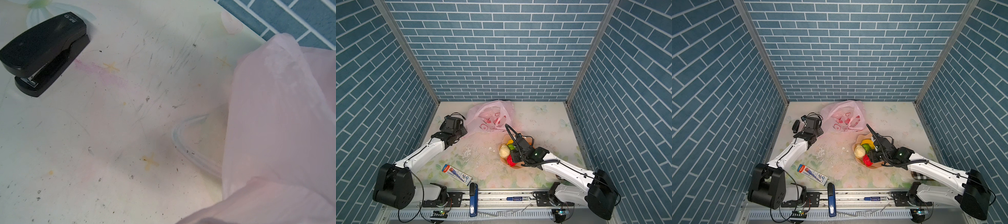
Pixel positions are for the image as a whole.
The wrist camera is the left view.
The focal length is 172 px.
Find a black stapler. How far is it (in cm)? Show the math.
Position in the image: (45, 53)
Endpoints: (14, 76), (83, 20)
Size in pixels = sqrt((83 - 14)^2 + (76 - 20)^2) = 89 px
Actual size ≈ 10.1 cm
Depth = focal length * actual size / size in pixels = 172 * 10.1 / 89 = 19.5 cm
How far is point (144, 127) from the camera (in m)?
0.242
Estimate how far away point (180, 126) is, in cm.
25.9
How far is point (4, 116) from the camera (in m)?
0.195
